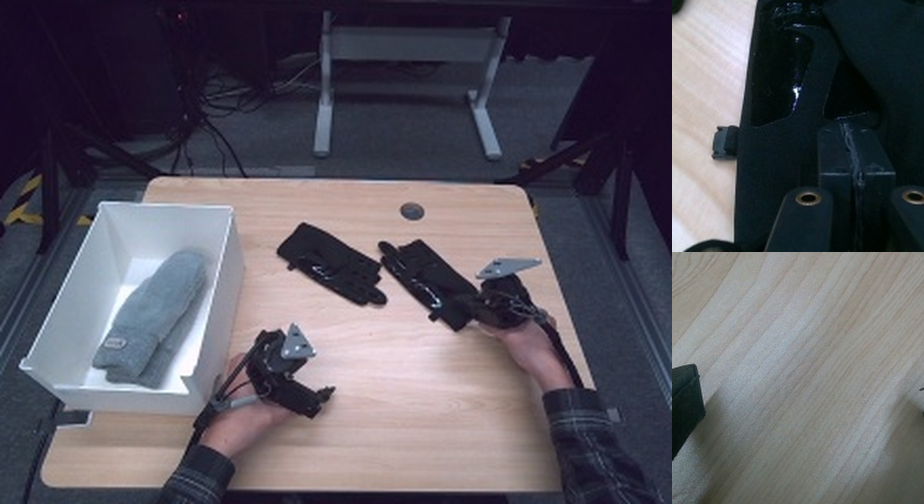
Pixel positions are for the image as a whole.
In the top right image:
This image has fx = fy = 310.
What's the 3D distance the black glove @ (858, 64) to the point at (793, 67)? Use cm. About 2.5 centimeters
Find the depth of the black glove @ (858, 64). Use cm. About 11.7 centimeters
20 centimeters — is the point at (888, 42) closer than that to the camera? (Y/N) Y
